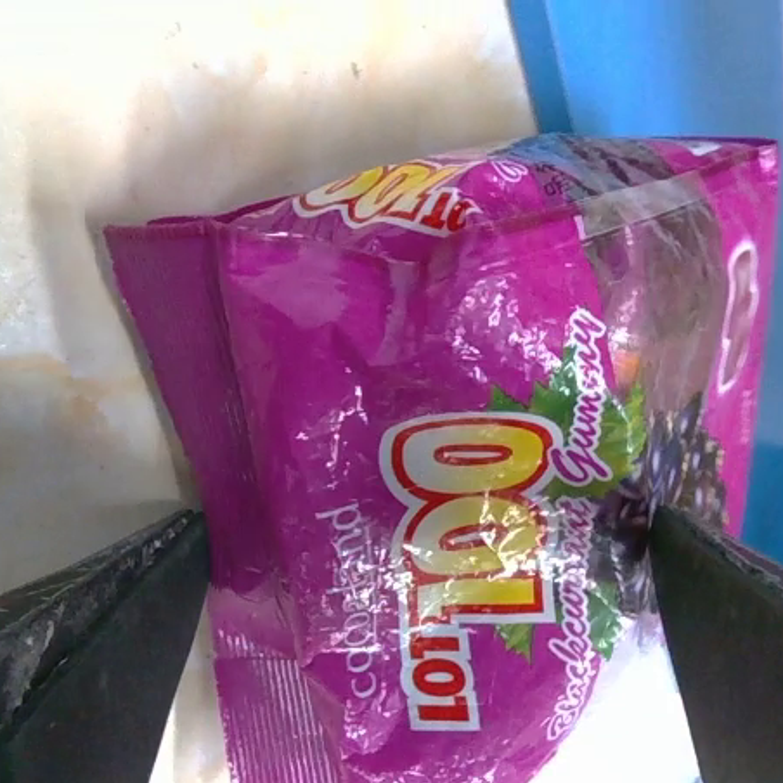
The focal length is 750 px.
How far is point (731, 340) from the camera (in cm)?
16.8
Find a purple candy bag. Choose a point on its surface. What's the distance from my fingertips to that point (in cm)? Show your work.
Where the fingertips would meet: at (425, 524), depth ~ 14.9 cm
Purple candy bag: at (452, 336), depth ~ 11.4 cm
Ahead = object depth - fingertip depth = 11.4 - 14.9 = -3.5 cm
Right of the fingertips ~ 0.5 cm
Down from the fingertips ~ -3.3 cm
Distance = sqrt(ahead**2 + right**2 + down**2) = sqrt((-3.5)**2 + 0.5**2 + (-3.3)**2) = 4.8 cm
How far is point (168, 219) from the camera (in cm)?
13.6
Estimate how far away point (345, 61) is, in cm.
16.3
